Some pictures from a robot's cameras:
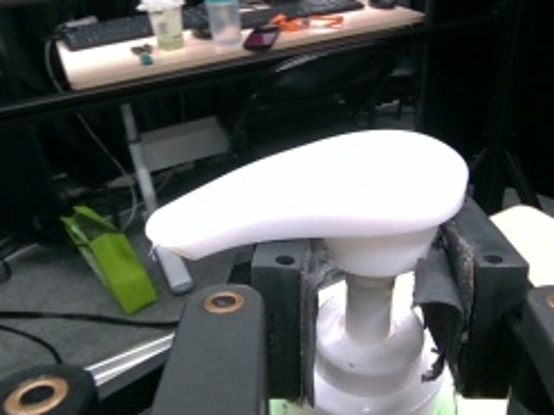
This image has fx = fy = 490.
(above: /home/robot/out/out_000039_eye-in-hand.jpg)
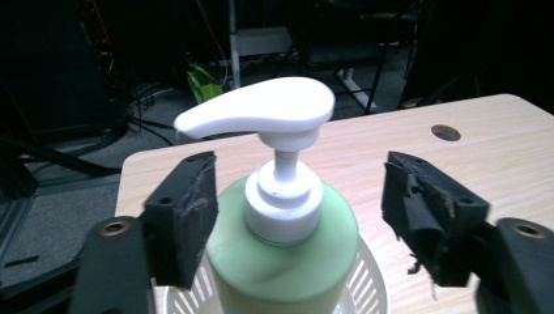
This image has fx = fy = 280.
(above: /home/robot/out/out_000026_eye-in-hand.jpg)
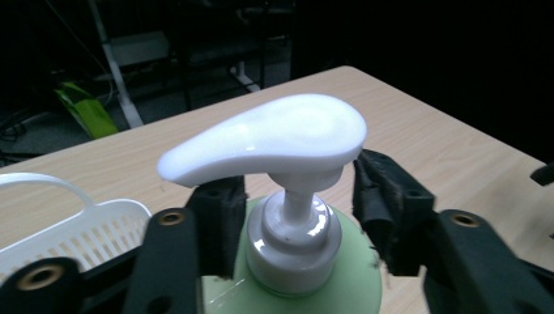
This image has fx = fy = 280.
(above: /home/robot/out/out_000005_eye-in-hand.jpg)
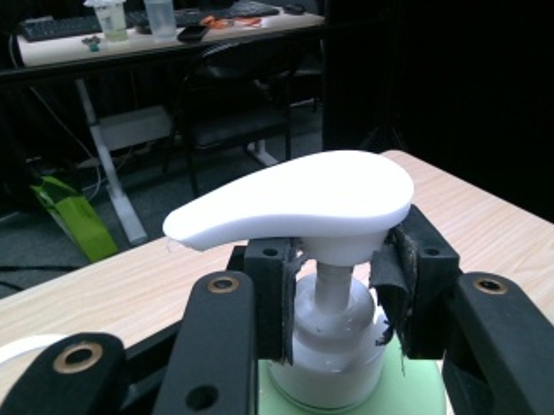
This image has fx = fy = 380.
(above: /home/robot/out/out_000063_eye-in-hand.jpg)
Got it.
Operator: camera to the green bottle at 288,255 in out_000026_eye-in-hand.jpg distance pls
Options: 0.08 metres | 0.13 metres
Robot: 0.13 metres
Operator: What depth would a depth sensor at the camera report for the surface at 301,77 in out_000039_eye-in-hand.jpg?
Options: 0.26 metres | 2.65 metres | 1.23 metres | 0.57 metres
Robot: 1.23 metres
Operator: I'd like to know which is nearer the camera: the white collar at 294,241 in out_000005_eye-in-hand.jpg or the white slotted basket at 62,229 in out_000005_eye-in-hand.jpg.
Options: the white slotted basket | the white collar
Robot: the white collar
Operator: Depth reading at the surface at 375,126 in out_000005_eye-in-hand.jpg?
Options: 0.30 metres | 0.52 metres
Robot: 0.52 metres
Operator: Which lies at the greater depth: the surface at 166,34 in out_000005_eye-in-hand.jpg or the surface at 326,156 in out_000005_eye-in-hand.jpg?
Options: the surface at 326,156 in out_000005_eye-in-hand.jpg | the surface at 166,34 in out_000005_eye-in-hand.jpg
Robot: the surface at 166,34 in out_000005_eye-in-hand.jpg
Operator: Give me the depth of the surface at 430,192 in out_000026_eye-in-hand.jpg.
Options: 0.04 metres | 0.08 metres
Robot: 0.08 metres
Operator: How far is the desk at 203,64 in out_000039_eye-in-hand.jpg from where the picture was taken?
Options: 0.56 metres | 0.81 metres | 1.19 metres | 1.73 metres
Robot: 1.19 metres
